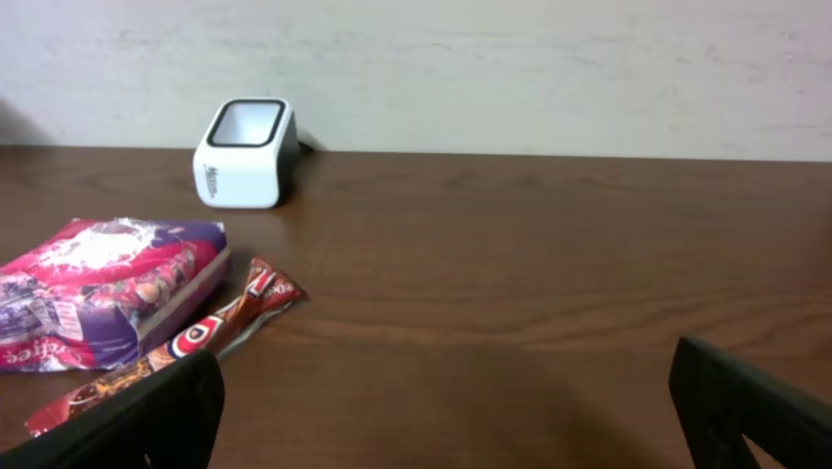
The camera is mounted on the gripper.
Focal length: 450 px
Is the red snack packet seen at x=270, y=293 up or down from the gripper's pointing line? Down.
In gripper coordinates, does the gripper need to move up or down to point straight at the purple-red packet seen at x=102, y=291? Down.
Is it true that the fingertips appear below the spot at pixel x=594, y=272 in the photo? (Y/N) Y.
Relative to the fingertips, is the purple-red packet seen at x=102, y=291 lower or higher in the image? Higher.
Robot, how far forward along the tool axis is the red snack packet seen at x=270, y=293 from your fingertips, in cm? About 20.7 cm.
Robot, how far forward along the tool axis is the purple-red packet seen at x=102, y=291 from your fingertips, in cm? About 15.4 cm.
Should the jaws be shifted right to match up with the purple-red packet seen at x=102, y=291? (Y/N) N.
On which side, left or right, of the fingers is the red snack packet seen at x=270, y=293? Left.
